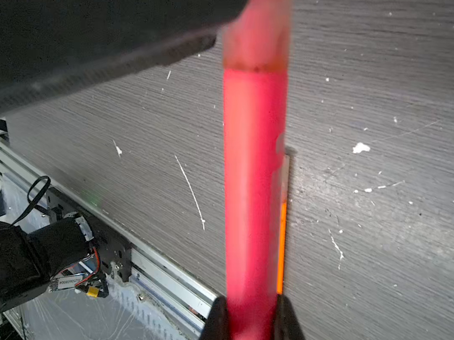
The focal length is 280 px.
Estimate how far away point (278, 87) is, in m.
0.061
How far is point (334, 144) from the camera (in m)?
0.205
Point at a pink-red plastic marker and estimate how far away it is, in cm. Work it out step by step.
Location: (247, 119)
Endpoints: (224, 142), (283, 145)
Size in the image = √((283 − 224)² + (145 − 142)²) = 59 px
True size ≈ 1.4 cm
Depth = focal length × true size ÷ size in the image = 280 × 1.4 ÷ 59 = 6.6 cm
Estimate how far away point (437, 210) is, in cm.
17.8
